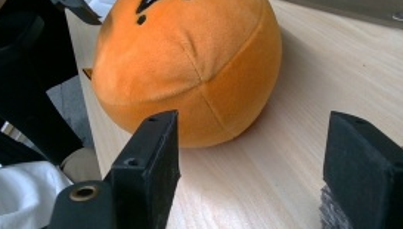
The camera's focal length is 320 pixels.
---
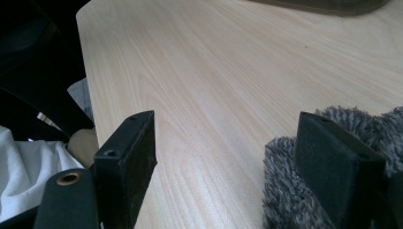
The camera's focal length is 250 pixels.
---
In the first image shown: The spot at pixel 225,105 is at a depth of 16.7 centimeters.
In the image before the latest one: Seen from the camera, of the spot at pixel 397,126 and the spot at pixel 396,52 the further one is the spot at pixel 396,52.
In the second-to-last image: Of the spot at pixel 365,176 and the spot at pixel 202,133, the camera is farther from the spot at pixel 202,133.
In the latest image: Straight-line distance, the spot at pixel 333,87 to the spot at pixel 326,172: 11.5 centimeters.
